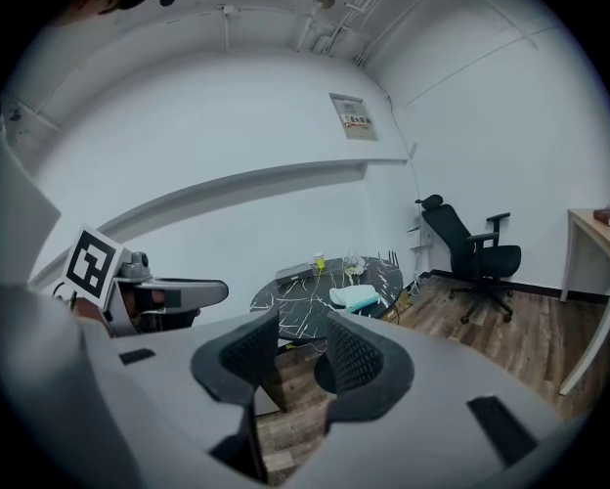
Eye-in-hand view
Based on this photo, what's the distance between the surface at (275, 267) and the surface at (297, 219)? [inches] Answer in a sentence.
Measured in 3D, the distance from the surface at (275, 267) to the surface at (297, 219) is 16.1 inches.

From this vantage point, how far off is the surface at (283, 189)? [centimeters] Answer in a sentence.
The surface at (283, 189) lies at roughly 109.5 centimeters from the camera.

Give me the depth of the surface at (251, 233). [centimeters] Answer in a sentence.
In this image, the depth of the surface at (251, 233) is roughly 103.6 centimeters.

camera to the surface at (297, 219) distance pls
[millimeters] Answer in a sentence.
The surface at (297, 219) sits 1141 millimeters from the camera.

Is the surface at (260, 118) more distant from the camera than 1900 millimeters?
no

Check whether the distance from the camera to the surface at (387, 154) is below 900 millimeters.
no

